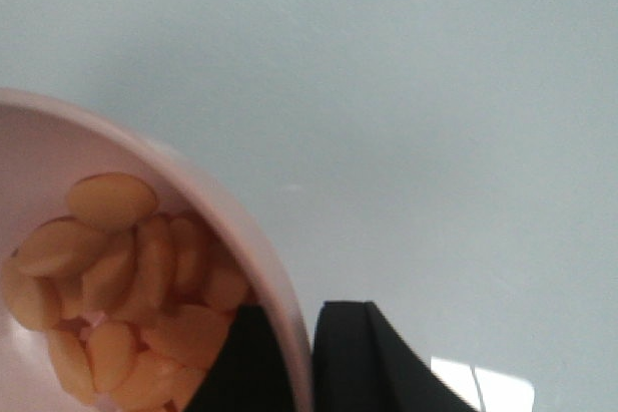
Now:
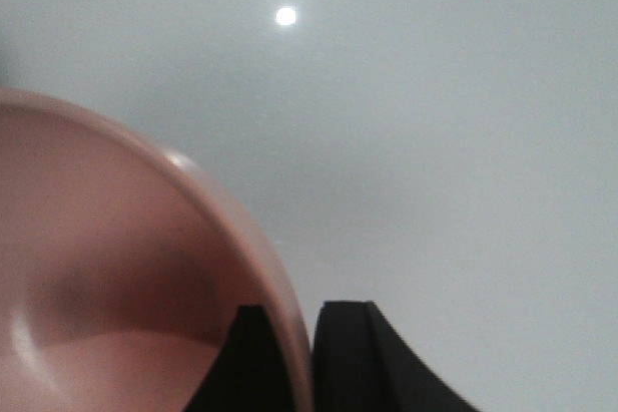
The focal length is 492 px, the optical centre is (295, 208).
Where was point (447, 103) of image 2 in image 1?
[507, 77]
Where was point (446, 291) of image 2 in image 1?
[523, 309]
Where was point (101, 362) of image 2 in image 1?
out of view
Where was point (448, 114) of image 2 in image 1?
[509, 91]
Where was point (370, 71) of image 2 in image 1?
[406, 48]
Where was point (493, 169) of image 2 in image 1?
[572, 155]
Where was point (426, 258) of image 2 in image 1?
[495, 271]
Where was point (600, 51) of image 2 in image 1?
out of view
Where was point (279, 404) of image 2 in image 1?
on the gripper
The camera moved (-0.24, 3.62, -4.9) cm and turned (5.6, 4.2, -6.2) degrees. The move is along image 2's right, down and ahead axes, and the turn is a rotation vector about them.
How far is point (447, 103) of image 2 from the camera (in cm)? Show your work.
In image 1: (507, 77)
Lens distortion: small
Without the rotation = (507, 77) rotated by (-5.6, -4.2, 6.2) degrees = (472, 151)
Shift in y = 151 − 103 = 48 px
Pixels from centre = 151 − 208 = -57 px
Depth = (focal length × move down − pixels from centre × move ahead) / shift = (492 × 3.62 − (-57) × (-4.9)) / 48 = (1781.04 − 279.3) / 48 = 1501.74 / 48 = 31.3 cm
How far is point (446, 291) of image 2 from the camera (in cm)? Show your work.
In image 1: (523, 309)
Lens distortion: small
Without the rotation = (523, 309) rotated by (-5.6, -4.2, 6.2) degrees = (471, 379)
Shift in y = 379 − 291 = 88 px
Pixels from centre = 379 − 208 = 171 px
Depth = (focal length × move down − pixels from centre × move ahead) / shift = (492 × 3.62 − 171 × (-4.9)) / 88 = (1781.04 − (-837.9)) / 88 = 2618.94 / 88 = 29.8 cm
